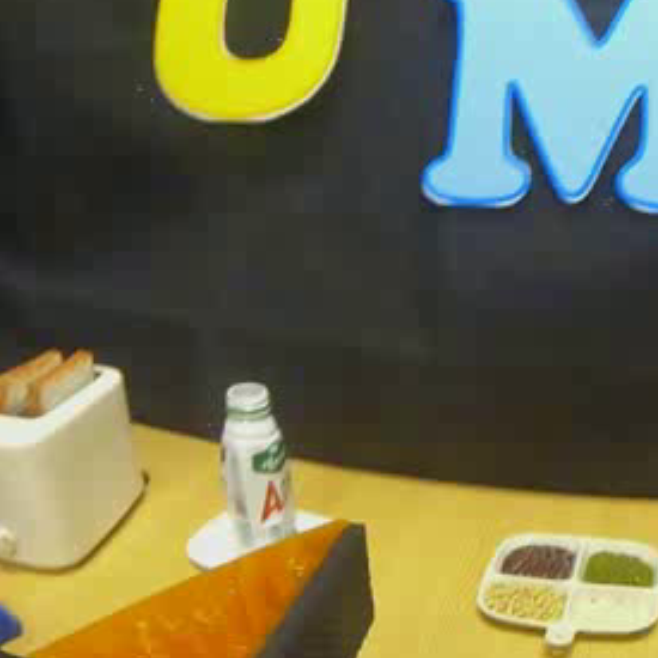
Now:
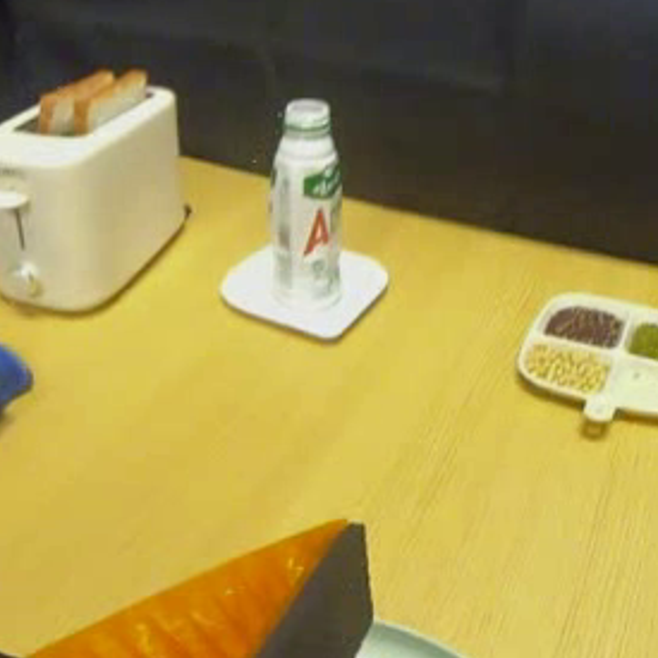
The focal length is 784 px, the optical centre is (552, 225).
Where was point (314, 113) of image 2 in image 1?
[254, 396]
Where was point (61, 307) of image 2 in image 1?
[38, 564]
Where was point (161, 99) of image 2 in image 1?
[108, 378]
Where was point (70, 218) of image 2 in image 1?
[36, 490]
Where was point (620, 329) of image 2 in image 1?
[573, 560]
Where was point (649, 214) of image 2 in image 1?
[589, 447]
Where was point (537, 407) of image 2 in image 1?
[500, 638]
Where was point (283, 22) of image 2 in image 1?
[216, 298]
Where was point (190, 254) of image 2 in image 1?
[154, 518]
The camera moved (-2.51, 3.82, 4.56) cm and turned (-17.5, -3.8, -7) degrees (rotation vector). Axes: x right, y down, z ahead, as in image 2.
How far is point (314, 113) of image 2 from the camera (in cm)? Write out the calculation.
Match in image 1: (254, 396)
Lens distortion: too large to triangulate
Depth ≈ 63.5 cm
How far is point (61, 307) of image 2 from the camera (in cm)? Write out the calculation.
Match in image 1: (38, 564)
Lens distortion: too large to triangulate
Depth ≈ 62.9 cm
